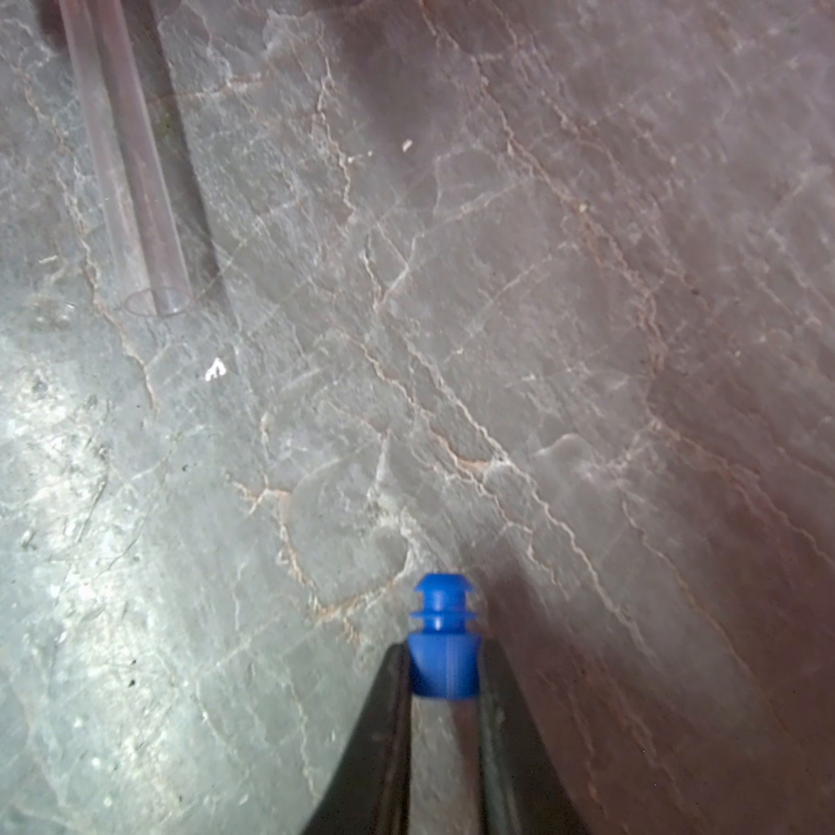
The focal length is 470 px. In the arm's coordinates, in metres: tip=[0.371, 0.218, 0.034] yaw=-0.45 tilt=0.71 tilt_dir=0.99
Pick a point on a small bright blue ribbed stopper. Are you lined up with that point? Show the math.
Small bright blue ribbed stopper: pixel (440, 607)
Where the gripper would land if it went straight down: (440, 677)
Error right in the image ≈ -0.001 m
Error up in the image ≈ 0.013 m
Image right, in the arm's axes = (cos(yaw), sin(yaw)) = (cos(-0.45), sin(-0.45)) = (0.900, -0.435)
Image up, in the arm's axes = (-sin(yaw), cos(yaw)) = (0.435, 0.900)
Move = error right × image right + error up × image up = -0.001 × (0.900, -0.435) + 0.013 × (0.435, 0.900) = (0.005, 0.012) m
Goal = tip + move = (0.371, 0.218) + (0.005, 0.012) = (0.376, 0.230) m
Length of the move = √(0.005² + 0.012²) = 0.013 m
Lined up (within 0.02 m)? 0.013 < 0.02, so yes
